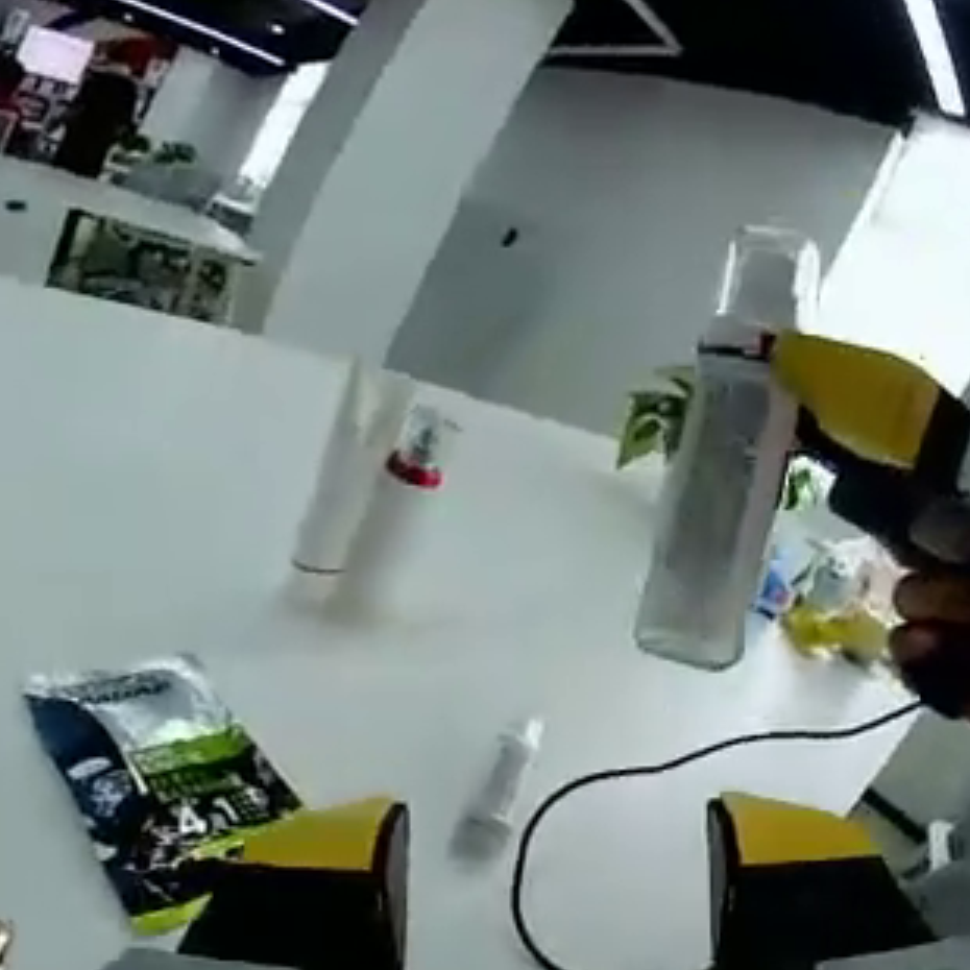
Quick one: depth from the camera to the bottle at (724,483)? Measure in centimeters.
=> 17
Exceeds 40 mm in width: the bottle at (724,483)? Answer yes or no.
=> no
